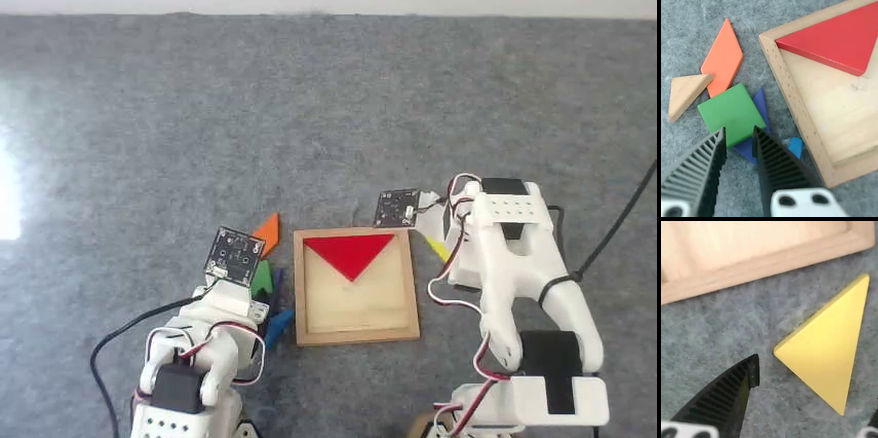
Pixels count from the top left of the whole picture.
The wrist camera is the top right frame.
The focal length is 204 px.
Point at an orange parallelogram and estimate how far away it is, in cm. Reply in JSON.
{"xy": [723, 58], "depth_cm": 15.7}
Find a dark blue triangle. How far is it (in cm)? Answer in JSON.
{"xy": [760, 106], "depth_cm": 14.7}
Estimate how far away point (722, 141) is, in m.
0.113
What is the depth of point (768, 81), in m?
0.159
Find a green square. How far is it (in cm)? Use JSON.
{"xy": [730, 113], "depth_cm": 13.7}
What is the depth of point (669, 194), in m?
0.078
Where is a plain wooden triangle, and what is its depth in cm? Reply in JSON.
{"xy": [684, 93], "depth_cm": 15.3}
